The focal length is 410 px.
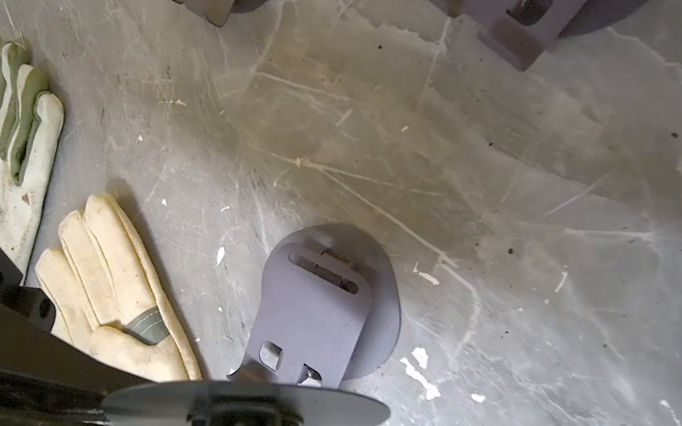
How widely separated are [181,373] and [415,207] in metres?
0.18

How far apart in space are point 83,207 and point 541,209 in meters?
0.31

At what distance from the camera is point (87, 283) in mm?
283

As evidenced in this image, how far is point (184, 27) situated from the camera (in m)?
0.28

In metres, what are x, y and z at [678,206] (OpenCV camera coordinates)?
(0.128, 0.000, 0.190)

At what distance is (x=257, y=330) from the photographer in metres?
0.23

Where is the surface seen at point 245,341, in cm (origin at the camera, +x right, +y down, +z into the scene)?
(-6.1, 7.6, 24.9)

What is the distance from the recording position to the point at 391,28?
9.14 inches

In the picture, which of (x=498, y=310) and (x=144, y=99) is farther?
(x=144, y=99)

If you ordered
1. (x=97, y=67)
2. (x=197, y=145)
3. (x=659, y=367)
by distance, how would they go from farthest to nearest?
(x=97, y=67)
(x=197, y=145)
(x=659, y=367)

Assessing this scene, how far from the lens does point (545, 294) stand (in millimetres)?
201

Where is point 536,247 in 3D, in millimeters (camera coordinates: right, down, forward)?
(85, 16, 204)

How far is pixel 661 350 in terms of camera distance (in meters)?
0.19

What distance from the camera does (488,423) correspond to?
204mm

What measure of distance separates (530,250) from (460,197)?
37 mm

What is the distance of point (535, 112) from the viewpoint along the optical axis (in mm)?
208

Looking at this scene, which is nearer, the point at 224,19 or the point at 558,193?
the point at 558,193

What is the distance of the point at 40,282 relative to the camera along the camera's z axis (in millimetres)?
304

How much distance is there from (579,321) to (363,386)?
0.337 feet

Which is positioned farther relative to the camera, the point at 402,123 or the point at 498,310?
the point at 402,123

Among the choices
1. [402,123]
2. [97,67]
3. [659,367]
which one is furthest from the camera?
[97,67]

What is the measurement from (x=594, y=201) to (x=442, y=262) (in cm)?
6.4

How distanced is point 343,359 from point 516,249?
0.09 meters
